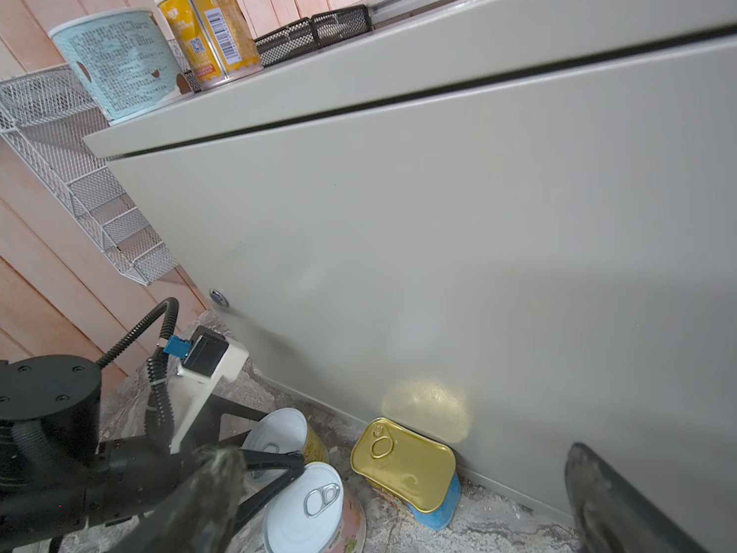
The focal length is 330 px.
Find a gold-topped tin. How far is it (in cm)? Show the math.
Location: (405, 462)
Edge pixels: (361, 436), (448, 487)
Size in the image = √((448 - 361)² + (487 - 436)²) = 101 px
Real size ≈ 9.7 cm
Depth = focal length · real size / size in the image = 330 · 9.7 / 101 = 31.7 cm
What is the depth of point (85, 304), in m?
0.614
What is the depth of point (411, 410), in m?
0.304
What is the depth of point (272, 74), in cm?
15.4
